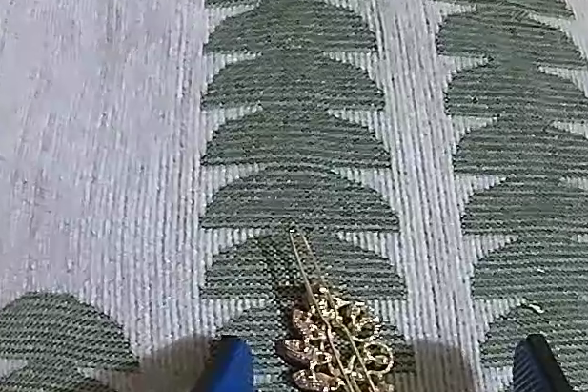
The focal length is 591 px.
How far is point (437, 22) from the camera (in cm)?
16.1
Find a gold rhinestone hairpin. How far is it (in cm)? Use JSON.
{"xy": [339, 362], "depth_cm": 12.9}
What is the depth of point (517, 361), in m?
0.121
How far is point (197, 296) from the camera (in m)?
0.131
